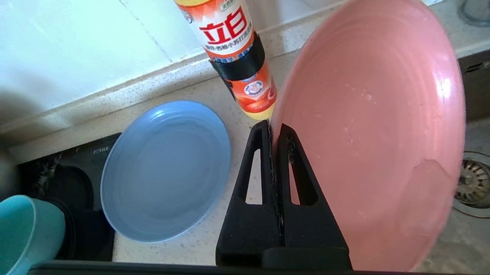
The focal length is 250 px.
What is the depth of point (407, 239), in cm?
18.7
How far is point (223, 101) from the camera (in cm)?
39.4
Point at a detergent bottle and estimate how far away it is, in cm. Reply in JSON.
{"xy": [233, 49], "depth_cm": 24.6}
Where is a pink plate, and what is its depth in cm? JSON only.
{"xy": [374, 126], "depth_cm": 19.2}
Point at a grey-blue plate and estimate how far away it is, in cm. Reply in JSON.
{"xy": [164, 172], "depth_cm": 37.5}
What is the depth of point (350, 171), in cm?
18.7
